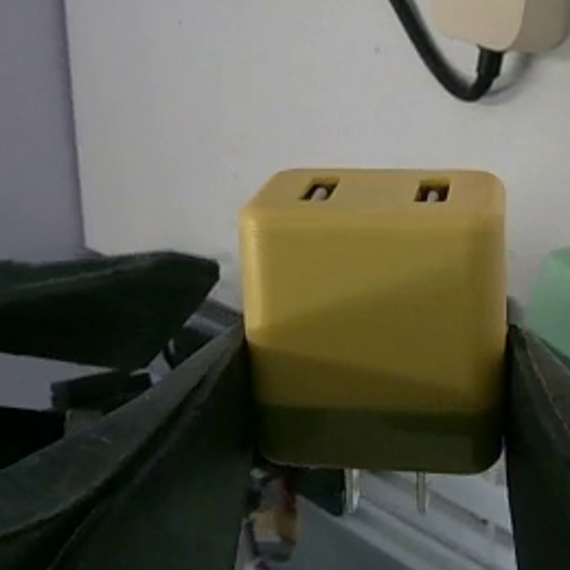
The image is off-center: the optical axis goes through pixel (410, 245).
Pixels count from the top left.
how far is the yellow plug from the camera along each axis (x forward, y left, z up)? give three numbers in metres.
(0.126, 0.006, -0.003)

